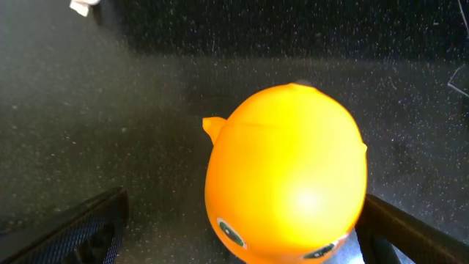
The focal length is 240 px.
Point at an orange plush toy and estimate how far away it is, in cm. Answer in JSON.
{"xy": [286, 184], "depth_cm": 7.0}
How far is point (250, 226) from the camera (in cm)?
7.3
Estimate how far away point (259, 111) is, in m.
0.08
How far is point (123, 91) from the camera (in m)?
0.25
